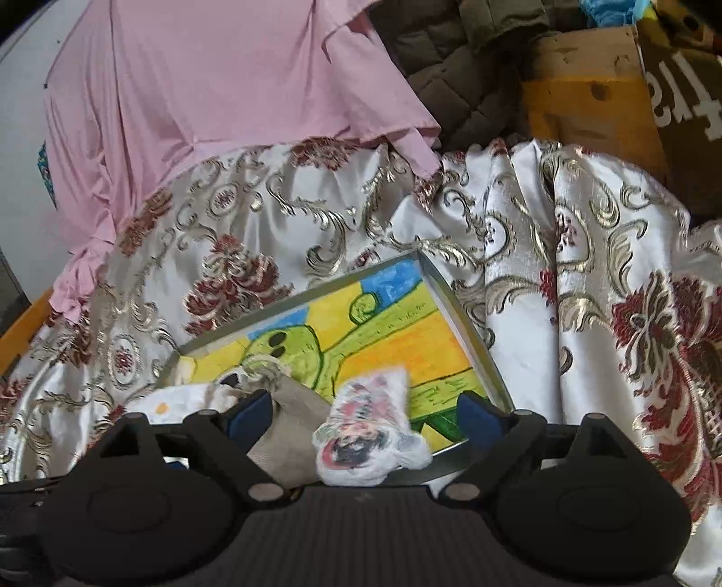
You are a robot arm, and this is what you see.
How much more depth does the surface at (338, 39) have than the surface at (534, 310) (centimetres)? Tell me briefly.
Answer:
Looks like 22.3 cm.
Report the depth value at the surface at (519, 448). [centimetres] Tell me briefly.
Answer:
Roughly 7.0 cm.
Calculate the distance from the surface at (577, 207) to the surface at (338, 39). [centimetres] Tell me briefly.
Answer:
Roughly 51.2 cm in a straight line.
